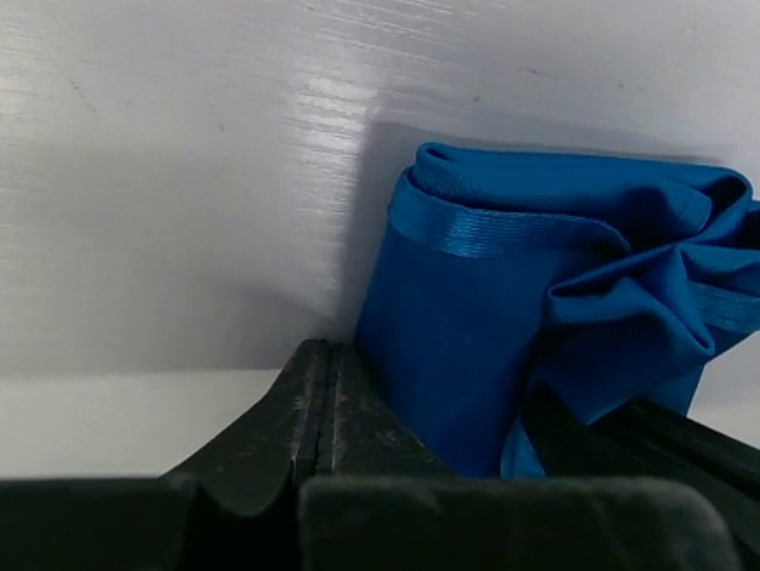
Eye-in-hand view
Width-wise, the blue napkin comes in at 2.1 in.
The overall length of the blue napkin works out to 3.2 in.
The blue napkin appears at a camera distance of 5.1 in.
